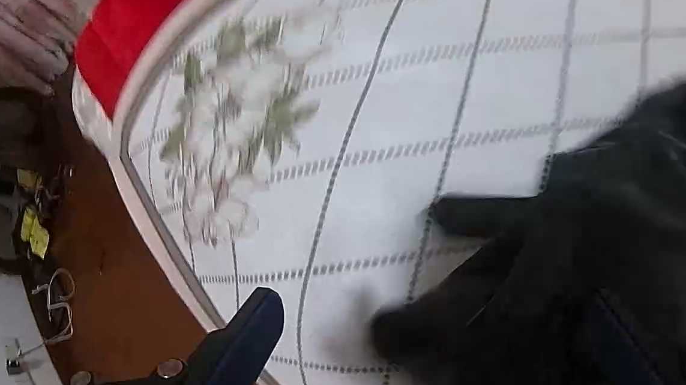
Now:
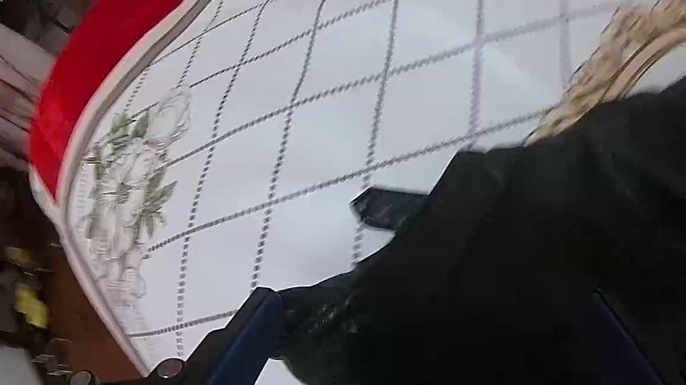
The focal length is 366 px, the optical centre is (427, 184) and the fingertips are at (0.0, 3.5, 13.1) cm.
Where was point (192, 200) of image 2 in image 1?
[347, 127]
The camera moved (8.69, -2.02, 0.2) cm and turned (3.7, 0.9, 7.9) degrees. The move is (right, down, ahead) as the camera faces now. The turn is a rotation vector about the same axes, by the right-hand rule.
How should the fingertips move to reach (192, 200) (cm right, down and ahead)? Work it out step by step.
In image 1: (347, 127)
Lens distortion: too large to triangulate
Estimated depth: about 17.7 cm
Right of the camera: about -13.4 cm
Down from the camera: about 0.9 cm
From the fingertips = (right, down, depth) - fingertips = (-13.4, 0.9, 17.7) - (0.0, 3.5, 13.1) = (-13.4, -2.6, 4.6) cm
Between the fingers? no
